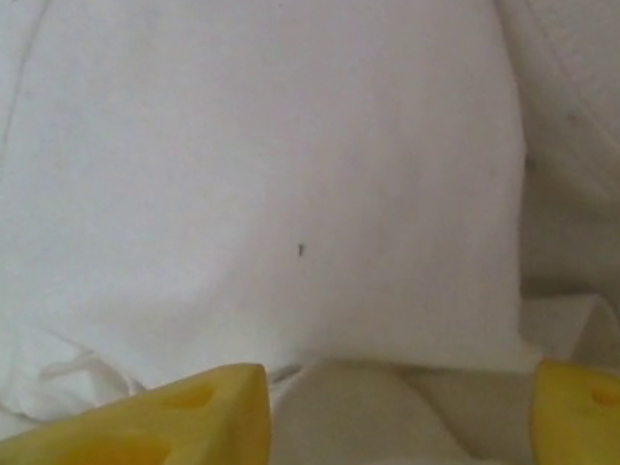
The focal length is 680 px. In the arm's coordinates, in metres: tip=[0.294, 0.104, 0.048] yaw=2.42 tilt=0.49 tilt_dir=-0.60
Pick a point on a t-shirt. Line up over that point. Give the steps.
T-shirt: at (269, 72)
Spot straight below the gripper: (453, 310)
Error right in the picture ~ -0.038 m
Error up in the picture ~ 0.029 m
Picture right, in the arm's axes = (cos(yaw), sin(yaw)) = (cos(2.42), sin(2.42)) = (-0.751, 0.661)
Picture up, in the arm's axes = (-sin(yaw), cos(yaw)) = (-0.661, -0.751)
Move = error right * picture right + error up * picture up = -0.038 * (-0.751, 0.661) + 0.029 * (-0.661, -0.751) = (0.009, -0.047) m
Target = tip + move = (0.294, 0.104) + (0.009, -0.047) = (0.303, 0.057) m
Distance to move = sqrt(0.009**2 + (-0.047)**2) = 0.048 m
Already lined up (within 0.02 m)? 0.048 >= 0.02, so no
